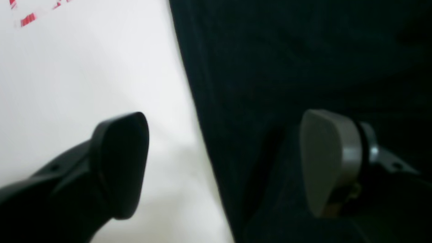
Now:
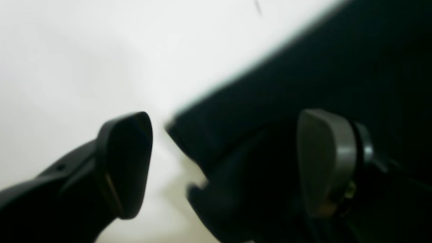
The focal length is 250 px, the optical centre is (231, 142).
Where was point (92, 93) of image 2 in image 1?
[193, 150]
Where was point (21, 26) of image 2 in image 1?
[137, 78]
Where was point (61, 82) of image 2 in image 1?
[163, 133]
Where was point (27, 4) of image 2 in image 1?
[149, 62]
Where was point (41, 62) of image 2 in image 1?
[148, 111]
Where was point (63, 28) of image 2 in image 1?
[180, 90]
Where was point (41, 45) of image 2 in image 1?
[152, 98]
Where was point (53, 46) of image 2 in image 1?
[165, 101]
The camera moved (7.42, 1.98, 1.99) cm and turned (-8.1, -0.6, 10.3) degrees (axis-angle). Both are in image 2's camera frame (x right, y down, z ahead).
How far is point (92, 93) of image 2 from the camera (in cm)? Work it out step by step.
In image 1: (193, 150)
Lens distortion: small
With the camera's turn undone = (193, 150) rotated by (8.1, 0.6, -10.3) degrees = (194, 121)
Parallax in x = 194 - 92 = 102 px
Pixels from centre = 194 - 231 = -37 px
Depth = (focal length · move right - pixels from centre · move ahead) / parallax = (250 · 7.42 - (-37) · 1.99) / 102 = (1855 - (-73.63)) / 102 = 1928.63 / 102 = 18.9 cm
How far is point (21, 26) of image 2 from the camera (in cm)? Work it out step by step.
In image 1: (137, 78)
Lens distortion: small
With the camera's turn undone = (137, 78) rotated by (8.1, 0.6, -10.3) degrees = (122, 58)
Parallax in x = 122 - 21 = 101 px
Pixels from centre = 122 - 231 = -109 px
Depth = (focal length · move right - pixels from centre · move ahead) / parallax = (250 · 7.42 - (-109) · 1.99) / 101 = (1855 - (-216.91)) / 101 = 2071.91 / 101 = 20.5 cm
